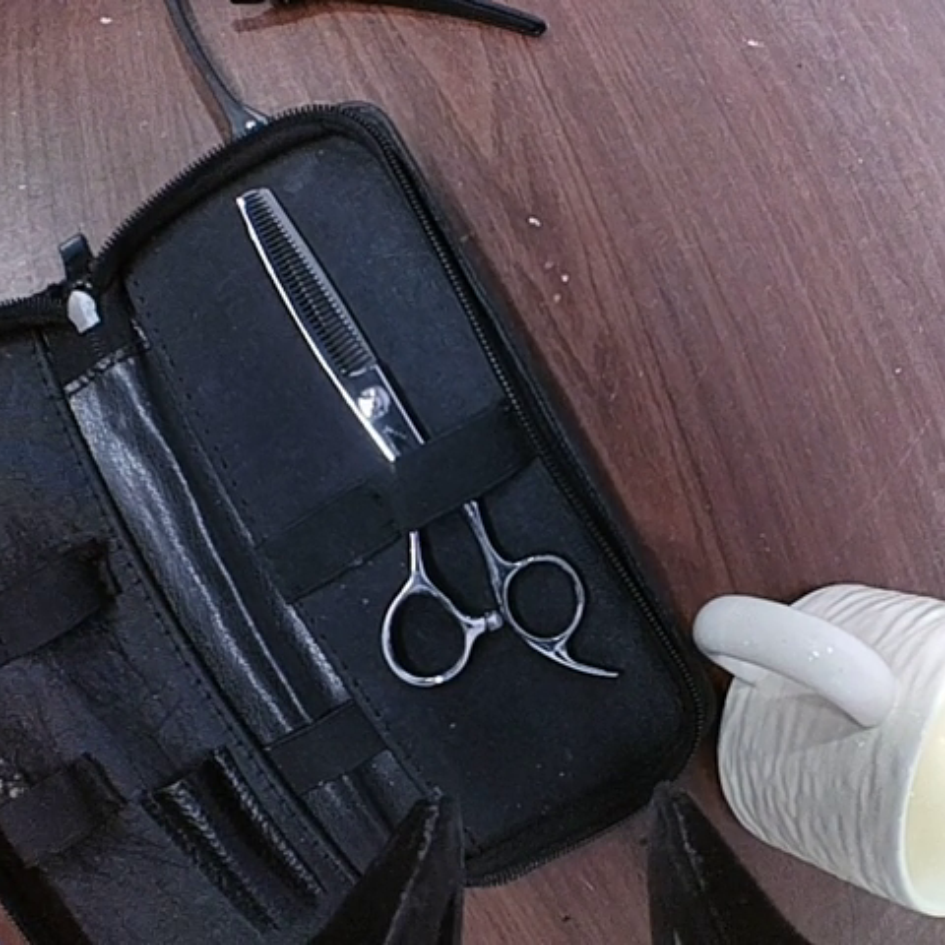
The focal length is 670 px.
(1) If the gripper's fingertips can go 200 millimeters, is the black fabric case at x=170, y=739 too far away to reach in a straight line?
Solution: No.
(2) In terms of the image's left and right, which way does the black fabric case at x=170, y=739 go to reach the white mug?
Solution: Right.
